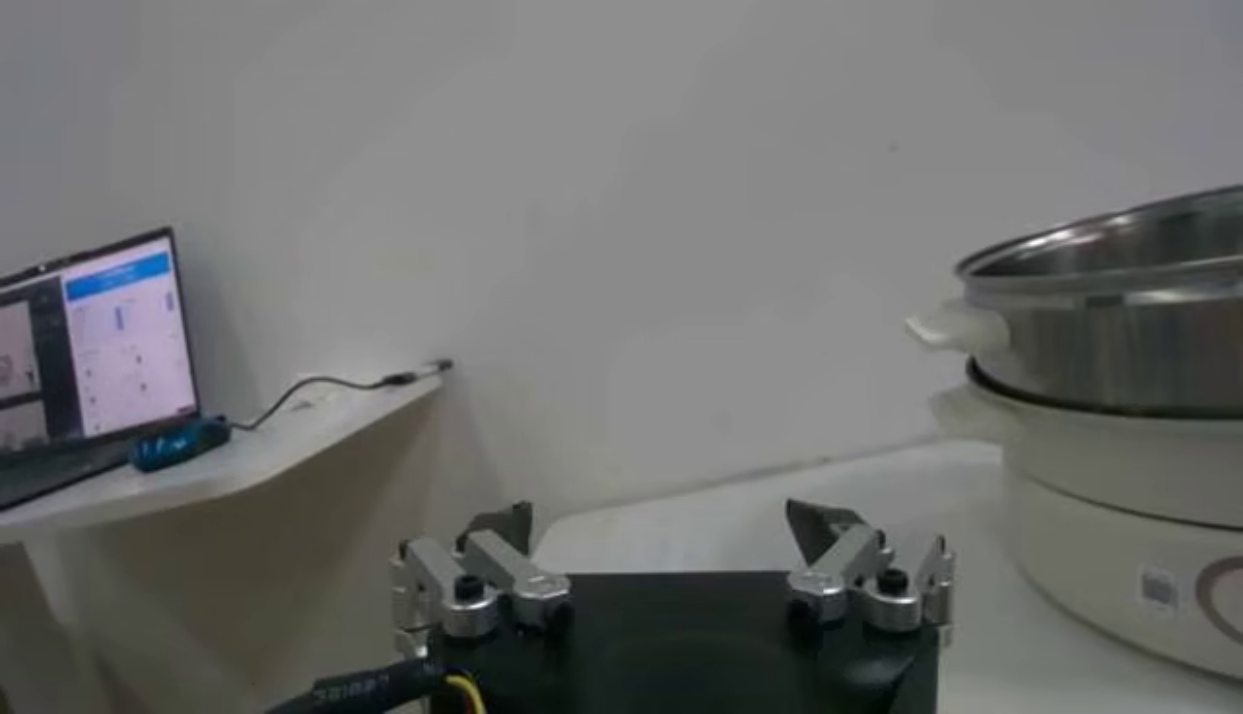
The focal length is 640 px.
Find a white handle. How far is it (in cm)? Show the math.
Location: (964, 328)
Endpoints: (906, 321), (1008, 332)
Apparent size = √((1008 − 906)² + (332 − 321)²) = 103 px
Actual size ≈ 6.7 cm
Depth = focal length × actual size ÷ apparent size = 640 × 6.7 ÷ 103 = 41.6 cm
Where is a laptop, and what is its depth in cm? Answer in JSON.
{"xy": [98, 367], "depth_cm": 81.3}
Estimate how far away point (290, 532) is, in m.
0.870
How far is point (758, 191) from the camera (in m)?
0.690
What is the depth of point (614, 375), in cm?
75.6
